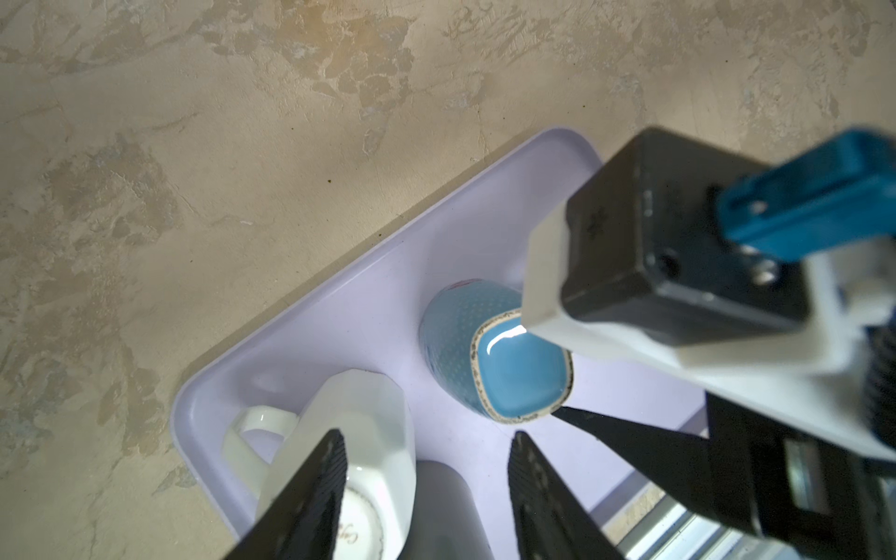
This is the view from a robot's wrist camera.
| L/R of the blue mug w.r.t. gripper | right |
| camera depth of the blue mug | 0.152m |
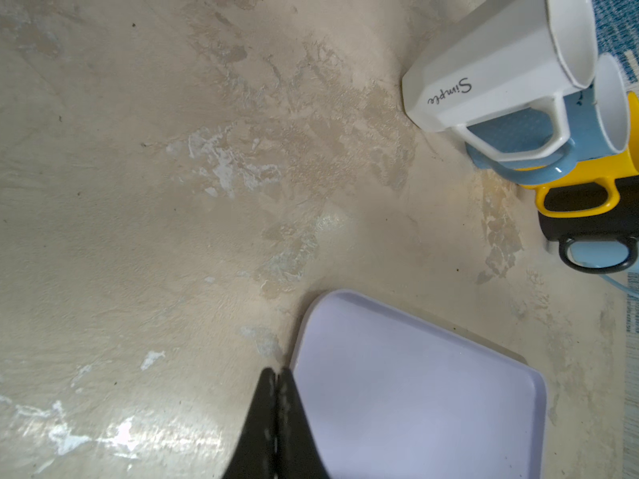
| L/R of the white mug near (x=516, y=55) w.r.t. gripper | right |
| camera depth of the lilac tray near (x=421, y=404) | 0.245m |
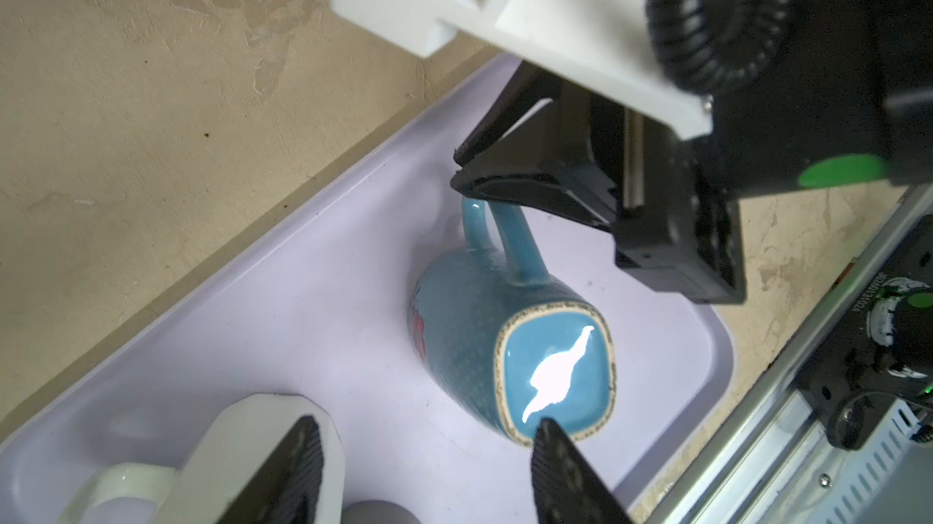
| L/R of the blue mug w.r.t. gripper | right |
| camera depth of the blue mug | 0.135m |
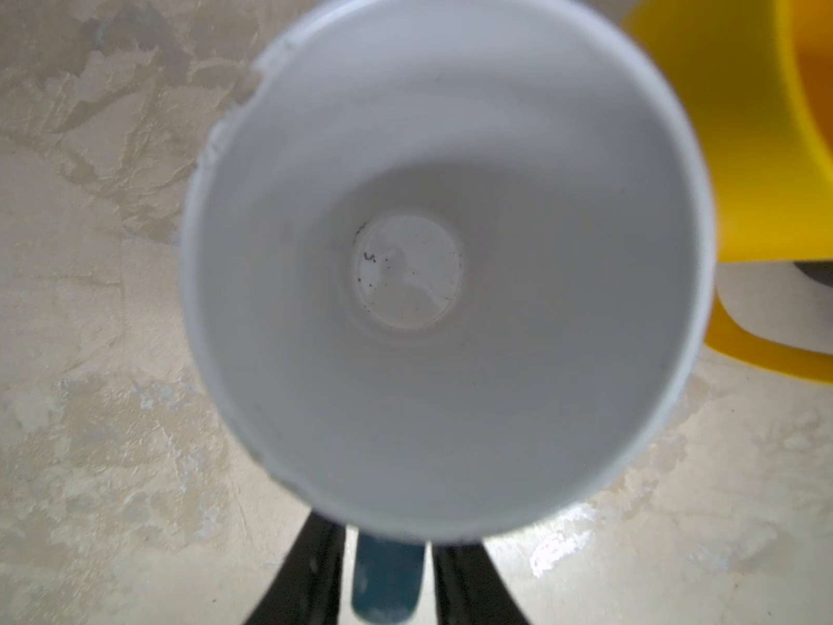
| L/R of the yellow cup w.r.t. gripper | right |
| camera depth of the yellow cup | 0.052m |
